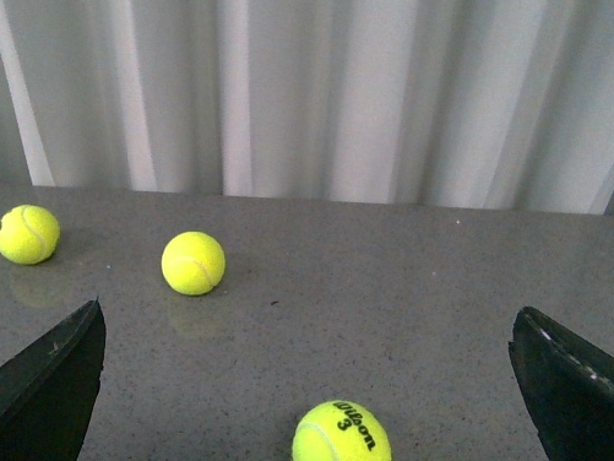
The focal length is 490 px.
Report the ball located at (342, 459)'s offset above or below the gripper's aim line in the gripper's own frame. down by 22.8 cm
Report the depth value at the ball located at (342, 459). approximately 31.4 cm
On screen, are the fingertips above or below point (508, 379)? above
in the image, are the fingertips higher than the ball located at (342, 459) yes
